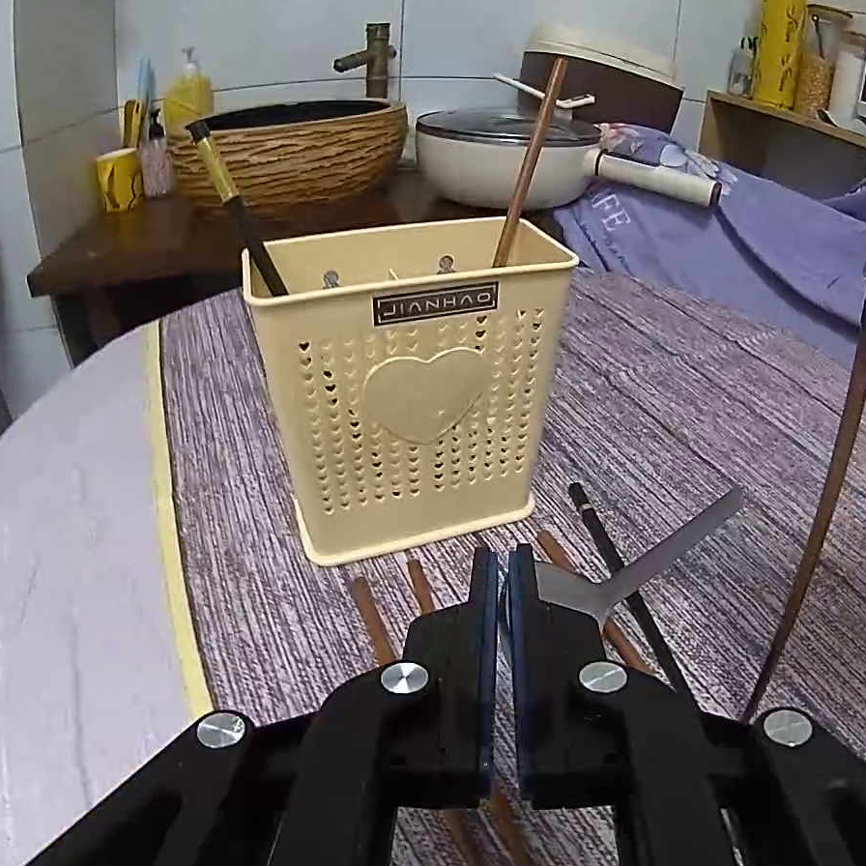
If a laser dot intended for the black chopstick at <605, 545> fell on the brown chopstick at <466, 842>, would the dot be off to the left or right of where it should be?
left
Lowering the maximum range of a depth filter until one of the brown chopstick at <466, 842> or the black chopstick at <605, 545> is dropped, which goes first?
the black chopstick
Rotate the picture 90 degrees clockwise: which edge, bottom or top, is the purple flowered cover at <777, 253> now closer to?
bottom
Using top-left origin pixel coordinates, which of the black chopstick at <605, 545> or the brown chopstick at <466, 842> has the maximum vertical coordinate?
the brown chopstick
